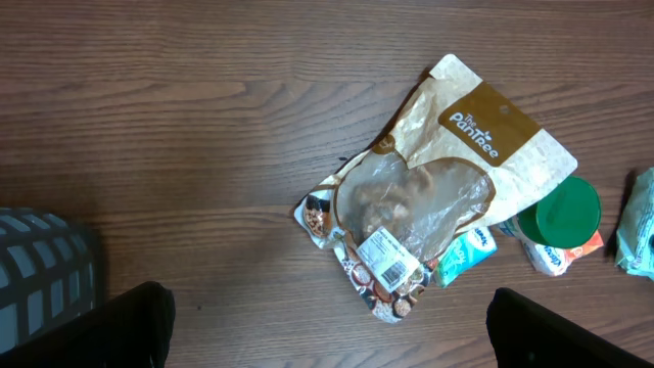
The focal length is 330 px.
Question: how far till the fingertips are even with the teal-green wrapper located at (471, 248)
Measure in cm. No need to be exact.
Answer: 20

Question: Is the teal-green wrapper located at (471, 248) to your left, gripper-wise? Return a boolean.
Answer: False

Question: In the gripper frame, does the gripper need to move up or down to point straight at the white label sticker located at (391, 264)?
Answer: down

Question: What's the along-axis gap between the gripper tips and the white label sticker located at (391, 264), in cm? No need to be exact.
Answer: 16

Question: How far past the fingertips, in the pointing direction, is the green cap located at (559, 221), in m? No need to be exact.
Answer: 0.17

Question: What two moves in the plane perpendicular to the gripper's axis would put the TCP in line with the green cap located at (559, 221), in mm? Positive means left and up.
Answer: [-202, -83]

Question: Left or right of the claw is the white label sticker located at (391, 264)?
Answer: right

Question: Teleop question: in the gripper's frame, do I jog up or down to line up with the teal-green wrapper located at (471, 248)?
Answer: down

